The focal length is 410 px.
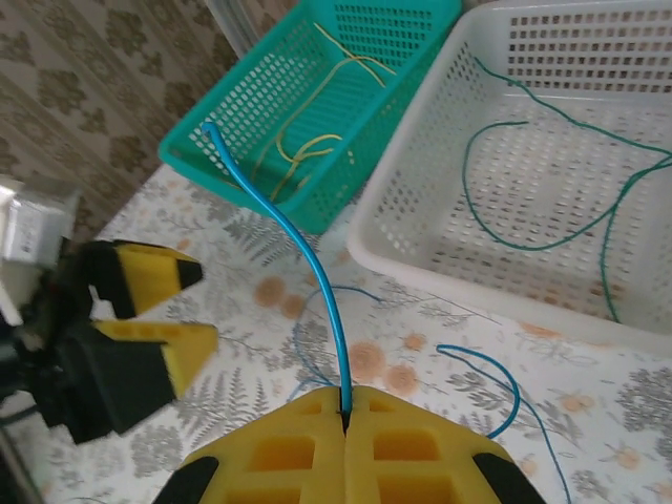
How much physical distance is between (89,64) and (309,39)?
1.141 ft

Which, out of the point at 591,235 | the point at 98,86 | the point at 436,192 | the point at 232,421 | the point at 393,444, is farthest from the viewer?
the point at 98,86

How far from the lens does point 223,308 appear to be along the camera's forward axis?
0.493m

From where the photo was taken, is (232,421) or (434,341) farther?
(232,421)

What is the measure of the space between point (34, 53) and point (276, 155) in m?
0.376

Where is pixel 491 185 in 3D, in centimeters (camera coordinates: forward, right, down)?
(44.7, 16.7, -7.2)

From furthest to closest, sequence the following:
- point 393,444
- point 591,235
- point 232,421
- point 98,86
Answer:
1. point 98,86
2. point 232,421
3. point 591,235
4. point 393,444

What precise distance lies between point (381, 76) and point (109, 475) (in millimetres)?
613

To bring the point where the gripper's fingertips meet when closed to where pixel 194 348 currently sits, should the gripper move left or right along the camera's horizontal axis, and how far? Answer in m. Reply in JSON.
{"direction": "left", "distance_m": 0.081}

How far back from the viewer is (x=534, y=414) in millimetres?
328

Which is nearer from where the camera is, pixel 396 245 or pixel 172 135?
pixel 396 245

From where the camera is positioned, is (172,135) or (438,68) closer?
(438,68)

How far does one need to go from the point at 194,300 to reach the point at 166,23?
507mm

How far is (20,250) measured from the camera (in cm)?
21.0

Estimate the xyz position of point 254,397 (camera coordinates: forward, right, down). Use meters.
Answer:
(0.420, -0.087, 0.150)

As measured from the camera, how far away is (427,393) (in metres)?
0.365

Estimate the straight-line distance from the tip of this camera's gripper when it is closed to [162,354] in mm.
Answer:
148

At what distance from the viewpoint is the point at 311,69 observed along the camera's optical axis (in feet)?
2.107

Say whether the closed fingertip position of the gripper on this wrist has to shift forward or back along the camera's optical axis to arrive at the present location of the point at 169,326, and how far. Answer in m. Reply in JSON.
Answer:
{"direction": "forward", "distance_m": 0.134}

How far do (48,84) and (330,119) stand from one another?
1.396ft

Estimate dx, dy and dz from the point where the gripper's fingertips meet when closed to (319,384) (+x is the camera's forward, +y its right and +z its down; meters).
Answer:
(0.310, -0.020, 0.095)

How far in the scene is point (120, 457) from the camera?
0.437m

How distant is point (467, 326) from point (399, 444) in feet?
1.088

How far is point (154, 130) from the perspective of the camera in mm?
753

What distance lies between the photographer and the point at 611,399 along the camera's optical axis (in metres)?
0.315

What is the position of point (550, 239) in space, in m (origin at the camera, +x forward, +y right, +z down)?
(0.392, 0.204, -0.011)

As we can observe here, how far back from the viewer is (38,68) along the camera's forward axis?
59.1cm
